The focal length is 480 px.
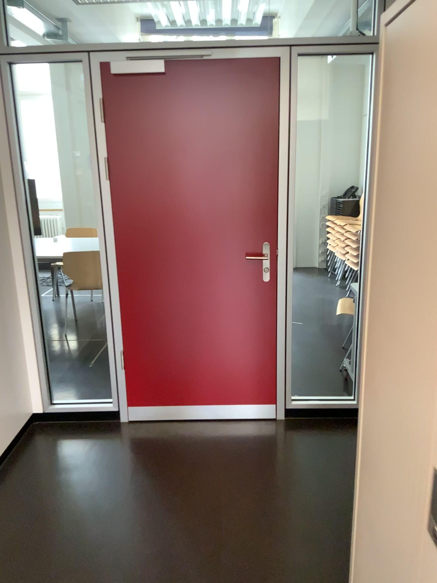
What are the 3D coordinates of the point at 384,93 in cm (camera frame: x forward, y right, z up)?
(107, 37, 43)

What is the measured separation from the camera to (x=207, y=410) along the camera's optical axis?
9.81 ft

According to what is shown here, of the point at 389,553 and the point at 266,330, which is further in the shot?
the point at 266,330

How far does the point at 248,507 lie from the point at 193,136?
6.26 ft

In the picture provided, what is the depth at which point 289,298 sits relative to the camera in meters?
2.80

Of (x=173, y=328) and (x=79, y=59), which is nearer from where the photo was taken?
(x=79, y=59)

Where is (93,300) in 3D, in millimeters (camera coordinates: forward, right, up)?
(4520, -1164, -145)

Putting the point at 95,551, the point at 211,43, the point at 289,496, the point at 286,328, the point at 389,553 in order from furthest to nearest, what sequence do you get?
1. the point at 286,328
2. the point at 211,43
3. the point at 289,496
4. the point at 95,551
5. the point at 389,553

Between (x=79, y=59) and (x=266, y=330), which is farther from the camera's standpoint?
(x=266, y=330)

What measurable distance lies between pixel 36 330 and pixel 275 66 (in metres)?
2.04

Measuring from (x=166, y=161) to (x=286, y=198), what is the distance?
0.69 metres

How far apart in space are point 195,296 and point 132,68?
128 cm

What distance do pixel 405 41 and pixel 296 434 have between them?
2363 millimetres

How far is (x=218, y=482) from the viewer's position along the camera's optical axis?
2461 millimetres

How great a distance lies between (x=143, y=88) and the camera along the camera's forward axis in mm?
2570

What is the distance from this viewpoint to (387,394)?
110 cm

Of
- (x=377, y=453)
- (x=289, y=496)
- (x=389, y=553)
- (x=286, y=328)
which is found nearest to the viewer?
(x=389, y=553)

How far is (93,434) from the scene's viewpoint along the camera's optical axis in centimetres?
291

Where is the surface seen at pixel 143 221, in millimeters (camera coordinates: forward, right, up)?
(2752, -423, 366)

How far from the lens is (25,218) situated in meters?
2.81

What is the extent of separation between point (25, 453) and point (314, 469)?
161 cm

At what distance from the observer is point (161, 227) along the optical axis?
2.75 metres

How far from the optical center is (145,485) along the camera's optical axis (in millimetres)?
2449
